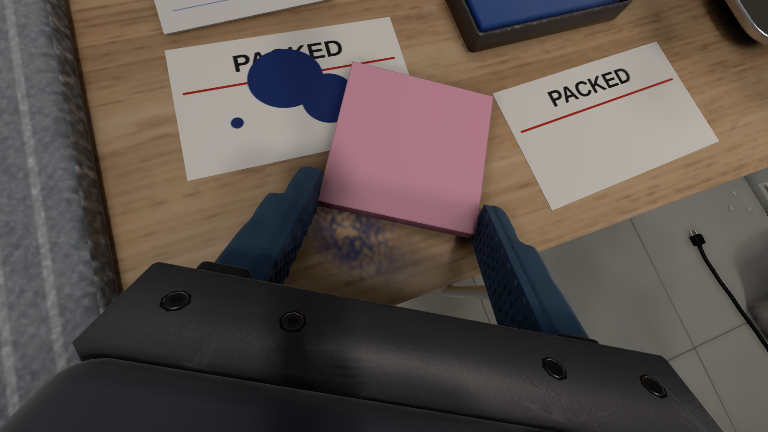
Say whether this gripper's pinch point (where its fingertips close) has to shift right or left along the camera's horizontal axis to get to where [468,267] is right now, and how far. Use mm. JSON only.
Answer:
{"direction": "right", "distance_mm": 36}

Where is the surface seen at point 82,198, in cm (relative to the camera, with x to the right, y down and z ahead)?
(-12.9, -0.7, 13.7)

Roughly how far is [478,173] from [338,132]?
0.234ft

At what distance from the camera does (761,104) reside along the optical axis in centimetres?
21.1

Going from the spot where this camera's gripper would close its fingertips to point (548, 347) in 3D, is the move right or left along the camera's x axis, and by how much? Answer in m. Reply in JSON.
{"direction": "right", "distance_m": 0.026}

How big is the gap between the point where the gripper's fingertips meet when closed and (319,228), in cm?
4.2

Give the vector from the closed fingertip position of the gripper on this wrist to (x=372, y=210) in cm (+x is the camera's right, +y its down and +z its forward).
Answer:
(-1.3, 0.3, -0.5)

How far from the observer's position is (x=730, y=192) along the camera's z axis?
115.6 centimetres

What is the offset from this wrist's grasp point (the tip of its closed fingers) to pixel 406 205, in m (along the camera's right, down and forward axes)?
(0.003, 0.000, -0.002)

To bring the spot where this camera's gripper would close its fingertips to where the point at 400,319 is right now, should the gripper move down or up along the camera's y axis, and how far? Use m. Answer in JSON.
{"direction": "down", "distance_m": 0.026}

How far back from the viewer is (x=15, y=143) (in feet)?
0.45

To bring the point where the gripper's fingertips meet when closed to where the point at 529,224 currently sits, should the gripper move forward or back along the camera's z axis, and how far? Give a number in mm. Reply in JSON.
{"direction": "forward", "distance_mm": 21}

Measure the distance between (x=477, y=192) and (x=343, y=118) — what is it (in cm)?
7.5

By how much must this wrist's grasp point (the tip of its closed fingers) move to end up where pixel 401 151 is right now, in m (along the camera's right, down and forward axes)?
(0.001, -0.026, 0.003)

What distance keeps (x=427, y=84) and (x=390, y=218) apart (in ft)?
0.24

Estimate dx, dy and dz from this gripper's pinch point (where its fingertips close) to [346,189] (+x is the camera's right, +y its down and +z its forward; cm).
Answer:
(-2.5, -0.7, -0.4)

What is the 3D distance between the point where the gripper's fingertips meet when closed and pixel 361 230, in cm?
2.5

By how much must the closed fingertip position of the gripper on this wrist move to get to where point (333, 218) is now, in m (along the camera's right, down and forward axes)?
(-0.033, 0.007, 0.009)

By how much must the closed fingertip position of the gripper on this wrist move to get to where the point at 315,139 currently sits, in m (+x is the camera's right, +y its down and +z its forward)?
(-0.044, -0.035, 0.018)

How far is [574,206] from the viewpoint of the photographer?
0.18 m
